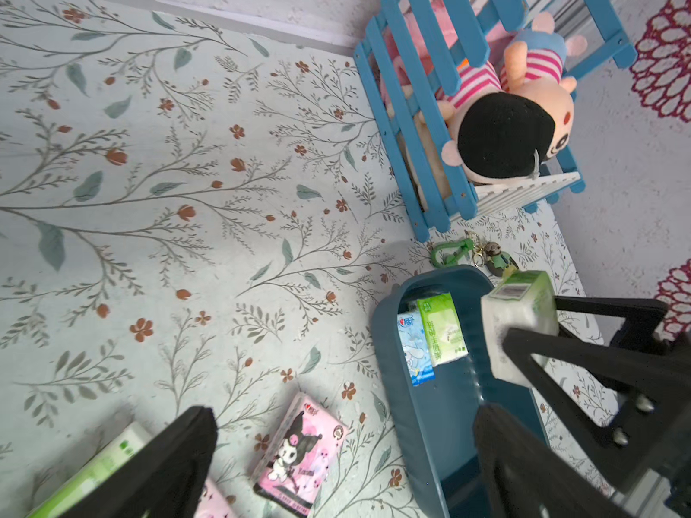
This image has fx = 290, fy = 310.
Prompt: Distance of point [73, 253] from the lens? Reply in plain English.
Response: Close to 243 millimetres.

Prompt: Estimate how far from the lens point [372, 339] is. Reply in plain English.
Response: Somewhere near 329 millimetres.

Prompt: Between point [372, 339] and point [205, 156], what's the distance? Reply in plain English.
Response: Around 261 millimetres.

